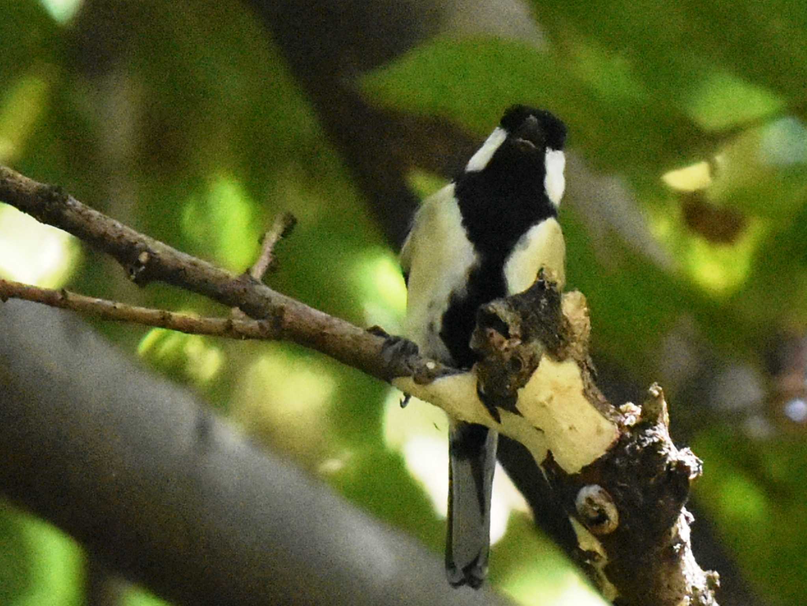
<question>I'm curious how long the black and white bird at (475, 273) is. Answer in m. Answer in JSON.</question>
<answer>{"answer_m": 0.14}</answer>
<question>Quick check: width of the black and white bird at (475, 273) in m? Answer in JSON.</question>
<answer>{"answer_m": 0.05}</answer>
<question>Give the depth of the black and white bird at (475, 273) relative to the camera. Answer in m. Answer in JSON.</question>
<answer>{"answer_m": 0.50}</answer>
